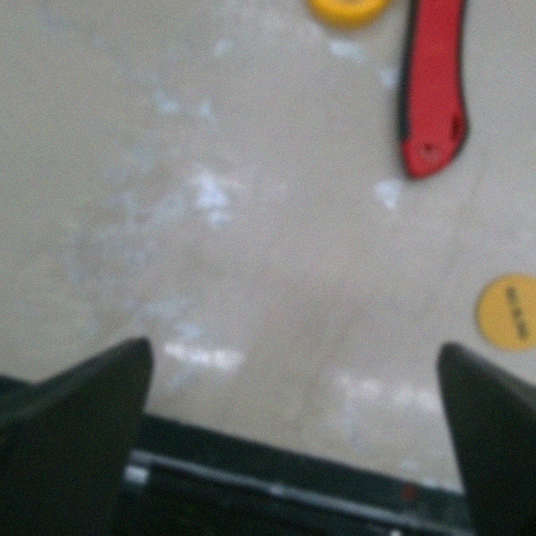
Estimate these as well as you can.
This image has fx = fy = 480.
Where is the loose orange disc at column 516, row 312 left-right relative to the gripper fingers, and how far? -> right by 0.132 m
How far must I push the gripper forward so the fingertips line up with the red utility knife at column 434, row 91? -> about 0.176 m
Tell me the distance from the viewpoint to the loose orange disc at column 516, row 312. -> about 0.302 m
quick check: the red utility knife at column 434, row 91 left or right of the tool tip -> right
